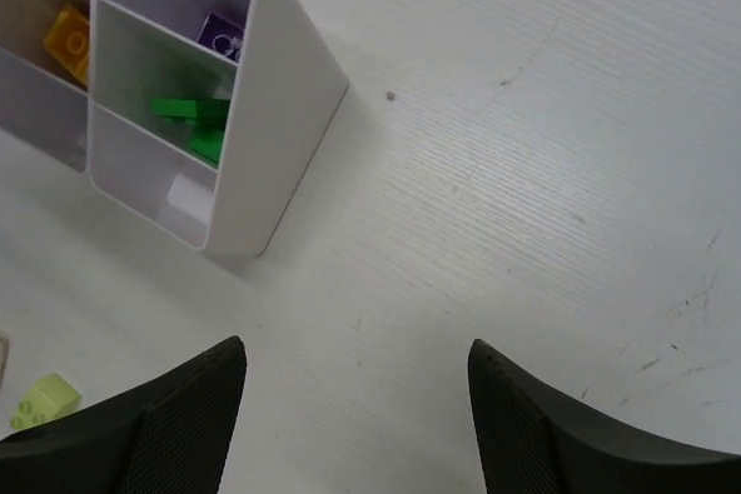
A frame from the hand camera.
Q: How far in the gripper's pointing direction does the lego at (51, 400) lie beyond the fingertips? Measure in inches. Digits only.
A: 3.6
Q: What lateral offset separates the lego at (51, 400) from the gripper's fingertips? Measure in inches. Digits only. Positive means right.
A: -9.7
